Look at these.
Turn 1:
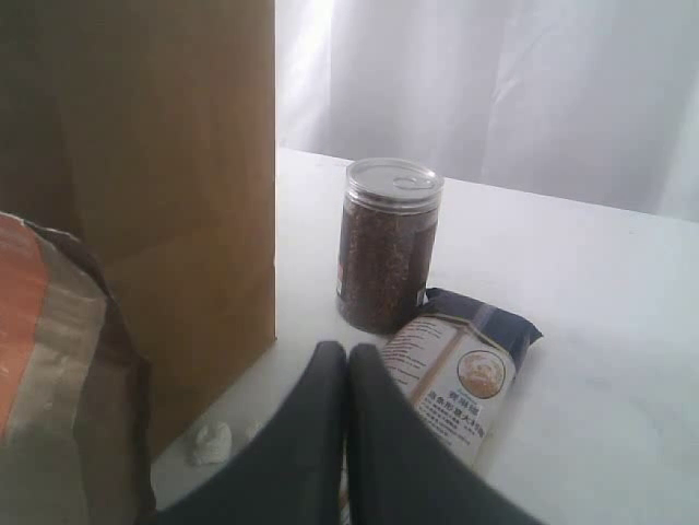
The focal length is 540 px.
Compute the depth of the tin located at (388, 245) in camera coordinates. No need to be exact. About 394 mm.
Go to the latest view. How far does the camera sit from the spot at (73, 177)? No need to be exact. The depth is 210 mm.
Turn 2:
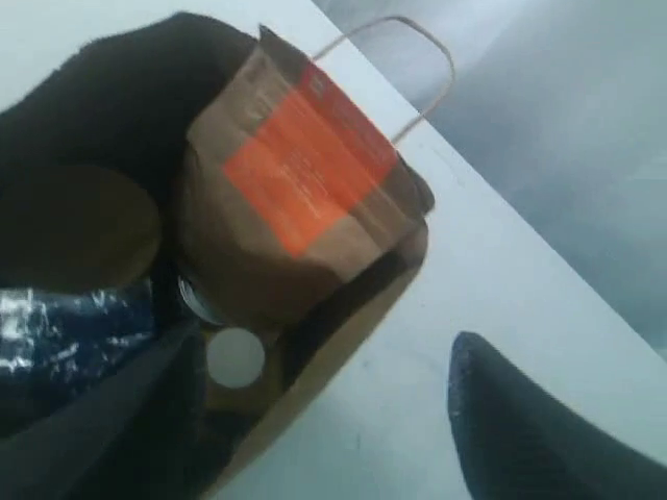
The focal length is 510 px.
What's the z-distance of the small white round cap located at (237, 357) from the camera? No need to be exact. I'd say 302 mm.
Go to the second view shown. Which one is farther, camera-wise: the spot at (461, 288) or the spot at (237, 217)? My answer is the spot at (461, 288).
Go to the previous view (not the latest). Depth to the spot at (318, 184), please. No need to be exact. 698 mm from the camera.
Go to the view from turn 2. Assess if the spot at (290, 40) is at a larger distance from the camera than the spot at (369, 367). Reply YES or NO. YES
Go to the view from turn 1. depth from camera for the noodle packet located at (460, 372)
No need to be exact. Around 352 mm.
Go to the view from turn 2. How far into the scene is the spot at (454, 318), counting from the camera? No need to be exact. The depth is 553 mm.
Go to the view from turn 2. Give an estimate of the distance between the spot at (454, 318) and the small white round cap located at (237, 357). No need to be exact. Around 313 mm, point to point.
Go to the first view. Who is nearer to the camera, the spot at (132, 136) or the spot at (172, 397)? The spot at (132, 136), by the look of it.
